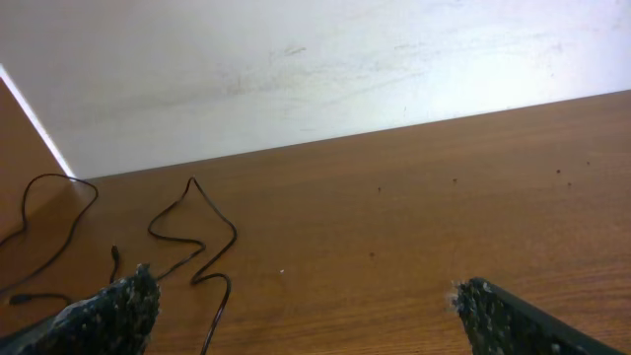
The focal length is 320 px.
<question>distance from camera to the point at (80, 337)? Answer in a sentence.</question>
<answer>The depth of the point at (80, 337) is 6.5 centimeters.</answer>
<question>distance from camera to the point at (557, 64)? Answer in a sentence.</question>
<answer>The depth of the point at (557, 64) is 56.3 centimeters.</answer>
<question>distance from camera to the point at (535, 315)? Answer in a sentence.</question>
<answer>The depth of the point at (535, 315) is 7.1 centimeters.</answer>
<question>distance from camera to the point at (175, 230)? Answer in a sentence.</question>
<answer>The depth of the point at (175, 230) is 45.0 centimeters.</answer>
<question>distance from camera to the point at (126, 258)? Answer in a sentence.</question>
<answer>The depth of the point at (126, 258) is 41.1 centimeters.</answer>
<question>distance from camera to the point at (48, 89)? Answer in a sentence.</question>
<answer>The depth of the point at (48, 89) is 59.2 centimeters.</answer>
